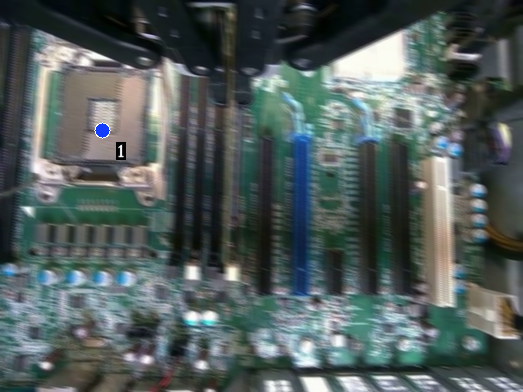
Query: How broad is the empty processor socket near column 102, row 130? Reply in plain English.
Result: The empty processor socket near column 102, row 130: about 4.8 cm.
